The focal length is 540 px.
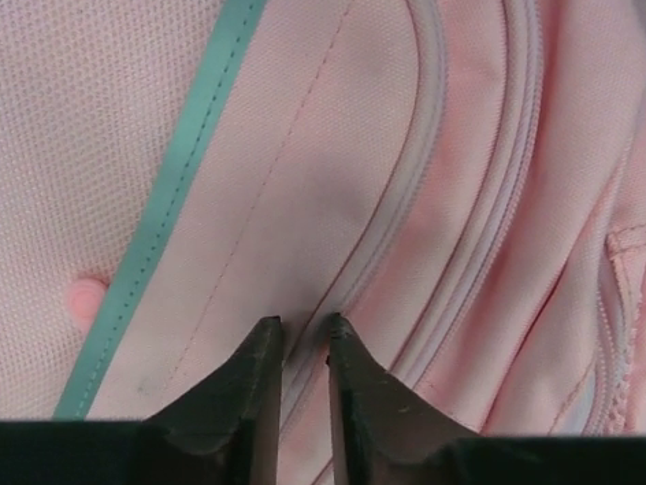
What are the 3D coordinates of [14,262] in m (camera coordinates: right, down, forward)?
(-0.090, 0.006, 0.152)

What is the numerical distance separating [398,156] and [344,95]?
22mm

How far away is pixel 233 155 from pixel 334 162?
0.087 ft

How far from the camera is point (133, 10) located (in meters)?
0.132

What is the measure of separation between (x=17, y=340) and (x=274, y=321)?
7.8cm

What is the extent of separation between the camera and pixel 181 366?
0.150m

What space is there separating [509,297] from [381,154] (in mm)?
52

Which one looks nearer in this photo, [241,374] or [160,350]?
[241,374]

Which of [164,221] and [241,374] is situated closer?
[241,374]

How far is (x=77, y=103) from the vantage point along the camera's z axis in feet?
0.450

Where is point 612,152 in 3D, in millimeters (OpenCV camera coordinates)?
(73, -23, 138)

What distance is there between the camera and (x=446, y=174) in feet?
0.454

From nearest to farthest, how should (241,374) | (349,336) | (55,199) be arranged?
(241,374)
(349,336)
(55,199)

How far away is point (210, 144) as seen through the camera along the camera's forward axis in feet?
0.454

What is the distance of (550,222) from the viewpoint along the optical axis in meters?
0.142

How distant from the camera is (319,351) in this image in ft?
0.483

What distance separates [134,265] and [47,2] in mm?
70

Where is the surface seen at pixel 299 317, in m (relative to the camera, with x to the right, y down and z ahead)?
(-0.007, 0.020, 0.145)

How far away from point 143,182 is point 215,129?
0.082ft

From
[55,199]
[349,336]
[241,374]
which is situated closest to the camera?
[241,374]

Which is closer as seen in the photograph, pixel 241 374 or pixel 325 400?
pixel 241 374

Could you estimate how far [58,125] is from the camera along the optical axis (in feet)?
0.457

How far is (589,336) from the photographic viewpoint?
146mm
